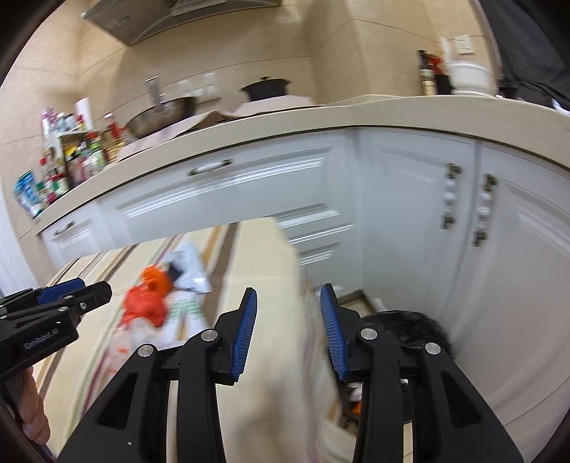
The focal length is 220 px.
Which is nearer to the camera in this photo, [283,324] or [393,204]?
[283,324]

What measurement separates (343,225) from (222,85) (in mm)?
888

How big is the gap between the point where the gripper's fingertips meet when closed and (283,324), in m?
0.091

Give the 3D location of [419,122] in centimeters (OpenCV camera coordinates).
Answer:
(23.2, -20.7, 29.5)

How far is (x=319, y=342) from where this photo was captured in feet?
0.846

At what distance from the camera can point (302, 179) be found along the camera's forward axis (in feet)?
1.966

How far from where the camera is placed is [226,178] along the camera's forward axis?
1.808 feet

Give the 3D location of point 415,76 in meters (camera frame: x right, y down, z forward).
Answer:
(0.487, -0.622, 0.549)

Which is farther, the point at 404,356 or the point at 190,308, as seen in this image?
the point at 190,308

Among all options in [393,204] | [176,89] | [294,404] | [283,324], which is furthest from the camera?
[176,89]

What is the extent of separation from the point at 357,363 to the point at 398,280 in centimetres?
58.0

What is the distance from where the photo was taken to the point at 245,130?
1.593 feet

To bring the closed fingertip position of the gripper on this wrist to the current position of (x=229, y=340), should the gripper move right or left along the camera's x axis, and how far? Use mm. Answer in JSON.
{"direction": "left", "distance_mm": 24}

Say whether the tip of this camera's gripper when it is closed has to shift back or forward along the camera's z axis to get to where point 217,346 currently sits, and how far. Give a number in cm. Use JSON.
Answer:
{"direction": "back", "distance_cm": 5.7}

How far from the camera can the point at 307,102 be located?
24.81 inches

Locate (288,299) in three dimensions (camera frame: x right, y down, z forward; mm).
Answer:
(1, 67, 242)

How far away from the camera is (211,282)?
28.4cm

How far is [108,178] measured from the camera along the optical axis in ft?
1.445

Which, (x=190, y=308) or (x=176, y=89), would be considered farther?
(x=176, y=89)

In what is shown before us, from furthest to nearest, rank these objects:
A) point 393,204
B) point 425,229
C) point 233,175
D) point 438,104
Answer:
1. point 233,175
2. point 393,204
3. point 425,229
4. point 438,104

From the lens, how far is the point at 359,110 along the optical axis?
18.44 inches

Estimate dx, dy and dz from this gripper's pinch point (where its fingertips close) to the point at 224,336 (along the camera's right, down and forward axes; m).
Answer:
(-0.027, 0.002, -0.050)

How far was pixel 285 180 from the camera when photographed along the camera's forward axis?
58.9cm

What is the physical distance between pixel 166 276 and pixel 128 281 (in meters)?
0.141

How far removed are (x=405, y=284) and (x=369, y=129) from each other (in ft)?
1.390

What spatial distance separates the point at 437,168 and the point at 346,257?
488 millimetres

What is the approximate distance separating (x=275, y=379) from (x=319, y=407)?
7.2cm
